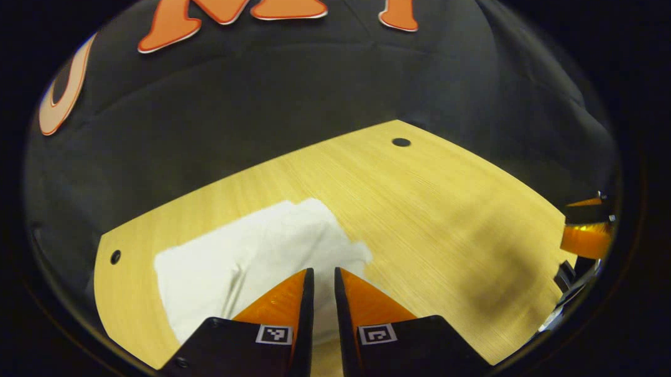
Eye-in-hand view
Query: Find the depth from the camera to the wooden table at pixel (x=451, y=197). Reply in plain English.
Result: Depth: 339 millimeters.
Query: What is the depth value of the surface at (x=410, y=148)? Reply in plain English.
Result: 487 millimeters, roughly.
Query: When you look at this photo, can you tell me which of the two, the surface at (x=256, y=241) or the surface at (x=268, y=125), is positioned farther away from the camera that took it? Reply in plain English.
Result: Farther: the surface at (x=268, y=125)
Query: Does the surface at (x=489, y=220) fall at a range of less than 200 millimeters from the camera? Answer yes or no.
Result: No.
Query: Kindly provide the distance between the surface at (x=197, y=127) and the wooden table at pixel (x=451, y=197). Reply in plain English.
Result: Roughly 503 millimeters.
